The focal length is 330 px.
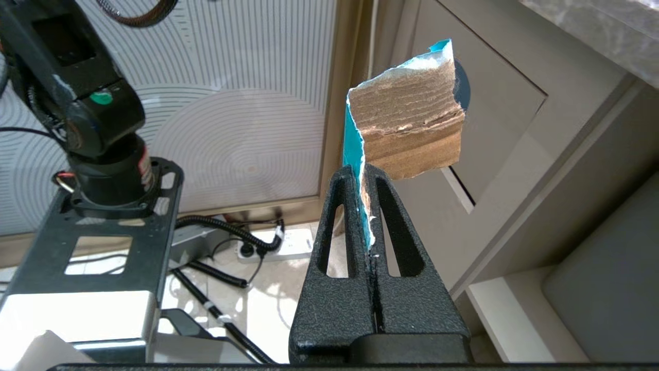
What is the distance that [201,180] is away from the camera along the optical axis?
0.929 meters

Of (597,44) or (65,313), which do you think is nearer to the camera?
(597,44)

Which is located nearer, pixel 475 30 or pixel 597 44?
pixel 597 44

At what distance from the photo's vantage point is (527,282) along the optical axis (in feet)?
1.742

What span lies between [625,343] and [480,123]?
32.9 centimetres

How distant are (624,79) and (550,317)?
376 millimetres

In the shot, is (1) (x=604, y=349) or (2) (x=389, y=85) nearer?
(2) (x=389, y=85)

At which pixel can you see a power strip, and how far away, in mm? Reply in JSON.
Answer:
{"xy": [295, 242], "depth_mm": 1089}

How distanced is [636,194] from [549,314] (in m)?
0.223

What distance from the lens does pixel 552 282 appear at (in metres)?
0.500

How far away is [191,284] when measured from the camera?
0.973 metres

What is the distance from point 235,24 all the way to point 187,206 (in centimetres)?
56.1

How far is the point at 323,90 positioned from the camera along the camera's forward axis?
0.819 metres

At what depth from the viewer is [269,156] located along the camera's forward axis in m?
0.935

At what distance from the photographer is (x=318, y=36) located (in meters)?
0.712

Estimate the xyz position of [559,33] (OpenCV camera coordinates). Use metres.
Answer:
(0.223, -0.148, 0.321)

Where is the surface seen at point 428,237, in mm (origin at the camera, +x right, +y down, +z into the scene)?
(180, 97, 615)

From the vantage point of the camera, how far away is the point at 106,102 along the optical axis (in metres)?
0.348
